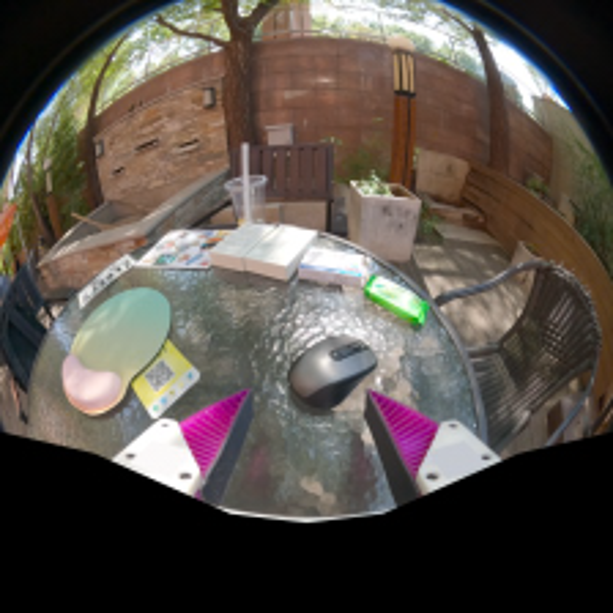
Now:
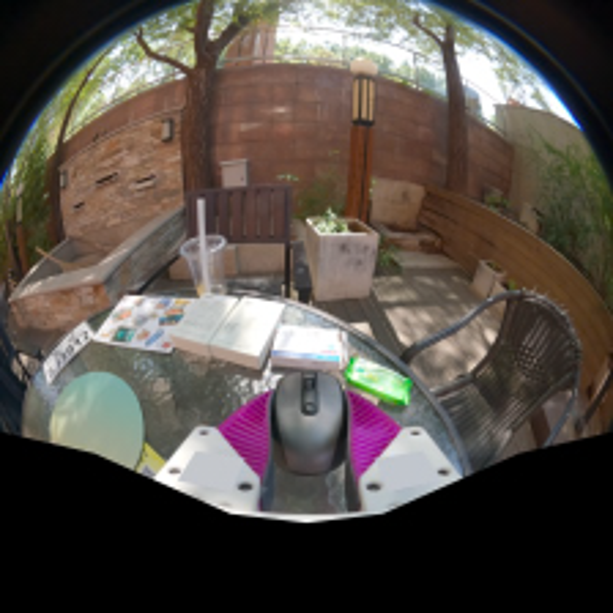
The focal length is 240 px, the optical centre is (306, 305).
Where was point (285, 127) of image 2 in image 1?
[330, 95]
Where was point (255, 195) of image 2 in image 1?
[299, 153]
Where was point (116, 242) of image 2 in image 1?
[158, 202]
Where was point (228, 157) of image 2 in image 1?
[273, 122]
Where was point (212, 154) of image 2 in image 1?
[256, 119]
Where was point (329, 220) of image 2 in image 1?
[373, 183]
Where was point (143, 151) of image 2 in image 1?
[184, 118]
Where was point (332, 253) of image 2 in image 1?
[374, 214]
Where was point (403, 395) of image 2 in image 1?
[419, 314]
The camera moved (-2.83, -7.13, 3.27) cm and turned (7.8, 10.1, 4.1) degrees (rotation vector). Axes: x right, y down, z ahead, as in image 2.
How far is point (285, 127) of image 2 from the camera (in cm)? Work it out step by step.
Same point in image 1: (330, 95)
Lens distortion: too large to triangulate
Estimated depth ≈ 239.6 cm
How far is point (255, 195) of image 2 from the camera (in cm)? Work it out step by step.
Same point in image 1: (299, 153)
Lens distortion: too large to triangulate
Estimated depth ≈ 93.2 cm
